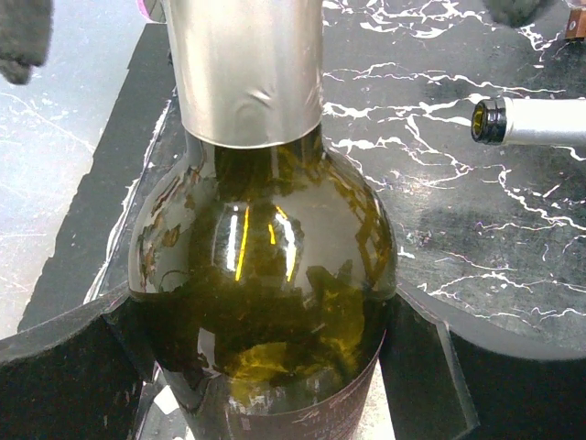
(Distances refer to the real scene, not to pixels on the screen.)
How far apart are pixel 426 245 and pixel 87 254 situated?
0.28 meters

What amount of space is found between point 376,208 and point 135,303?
69 millimetres

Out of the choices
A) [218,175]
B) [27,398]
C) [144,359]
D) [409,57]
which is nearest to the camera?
[27,398]

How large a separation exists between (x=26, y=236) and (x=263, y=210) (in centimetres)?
34.1

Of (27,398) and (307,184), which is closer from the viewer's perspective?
(27,398)

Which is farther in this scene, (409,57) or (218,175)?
(409,57)

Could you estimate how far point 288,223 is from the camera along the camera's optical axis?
0.279 feet

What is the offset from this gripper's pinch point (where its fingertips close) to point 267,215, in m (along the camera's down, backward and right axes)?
(-0.021, 0.065, 0.004)

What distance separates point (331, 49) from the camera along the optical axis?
0.39m

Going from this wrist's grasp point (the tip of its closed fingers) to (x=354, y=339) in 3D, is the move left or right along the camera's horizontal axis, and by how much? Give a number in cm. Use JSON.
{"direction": "right", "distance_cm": 2.4}

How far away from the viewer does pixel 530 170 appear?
326 millimetres

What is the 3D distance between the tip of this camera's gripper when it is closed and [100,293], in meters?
0.22

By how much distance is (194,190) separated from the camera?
0.287ft

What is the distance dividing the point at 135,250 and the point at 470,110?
0.34m

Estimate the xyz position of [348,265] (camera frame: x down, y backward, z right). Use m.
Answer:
(0.010, -0.092, 0.013)

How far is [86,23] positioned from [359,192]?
0.47m

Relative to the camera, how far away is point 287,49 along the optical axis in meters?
0.07

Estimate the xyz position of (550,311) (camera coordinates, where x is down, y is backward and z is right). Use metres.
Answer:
(0.064, -0.284, 0.181)

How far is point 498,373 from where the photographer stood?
0.06m

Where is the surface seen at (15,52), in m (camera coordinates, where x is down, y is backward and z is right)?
(-0.026, -0.060, -0.043)

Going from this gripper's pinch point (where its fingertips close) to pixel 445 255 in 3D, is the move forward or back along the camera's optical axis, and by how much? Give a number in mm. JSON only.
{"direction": "forward", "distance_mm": 156}

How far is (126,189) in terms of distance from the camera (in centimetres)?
34.7

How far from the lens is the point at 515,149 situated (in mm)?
335

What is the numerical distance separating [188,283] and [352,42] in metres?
0.37

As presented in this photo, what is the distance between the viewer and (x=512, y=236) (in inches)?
12.08

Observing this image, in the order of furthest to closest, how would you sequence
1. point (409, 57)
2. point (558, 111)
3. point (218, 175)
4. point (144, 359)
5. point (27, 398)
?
point (409, 57)
point (558, 111)
point (144, 359)
point (218, 175)
point (27, 398)

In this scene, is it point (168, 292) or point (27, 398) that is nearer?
point (27, 398)
